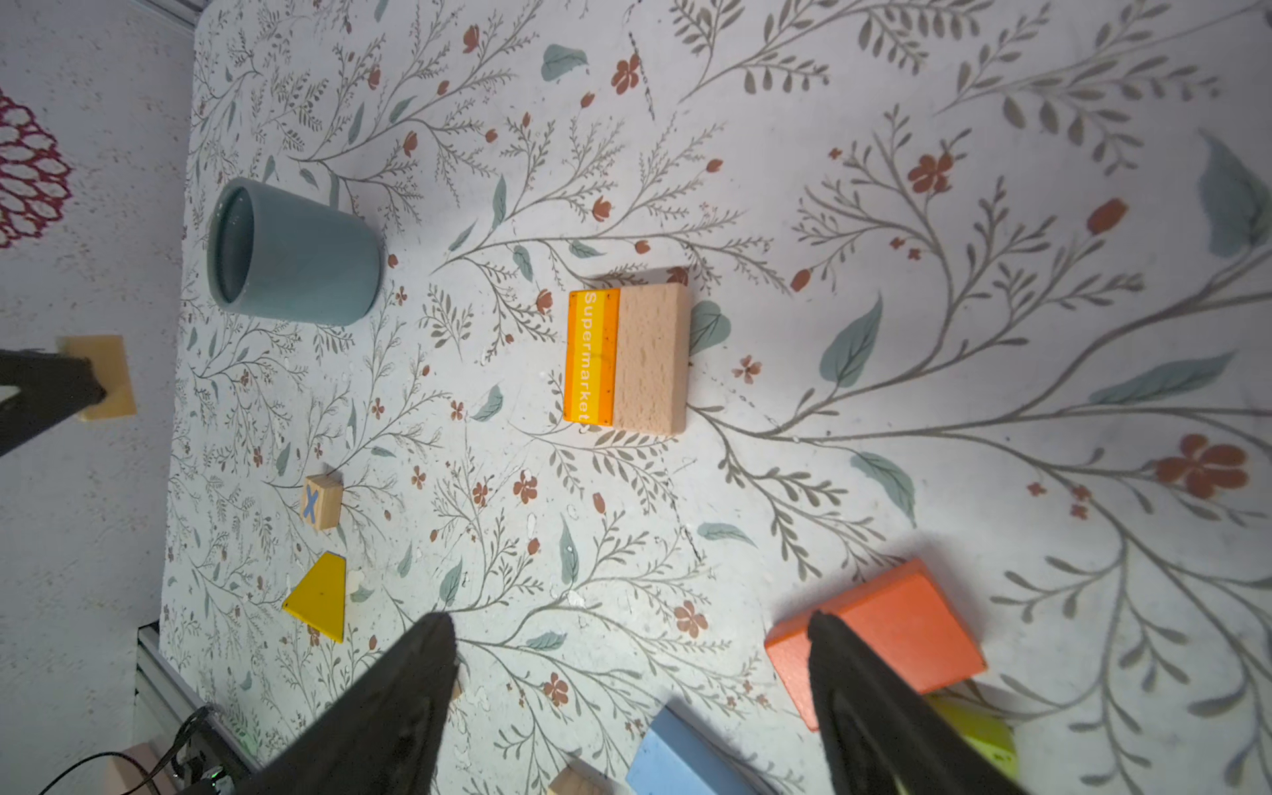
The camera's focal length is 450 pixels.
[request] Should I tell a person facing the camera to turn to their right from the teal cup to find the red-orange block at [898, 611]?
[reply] no
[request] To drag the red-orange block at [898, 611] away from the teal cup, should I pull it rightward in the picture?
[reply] yes
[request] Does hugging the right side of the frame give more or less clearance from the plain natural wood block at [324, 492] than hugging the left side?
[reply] more
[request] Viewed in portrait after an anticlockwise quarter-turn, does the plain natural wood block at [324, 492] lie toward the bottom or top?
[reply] bottom
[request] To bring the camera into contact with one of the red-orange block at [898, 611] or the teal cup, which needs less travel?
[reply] the red-orange block
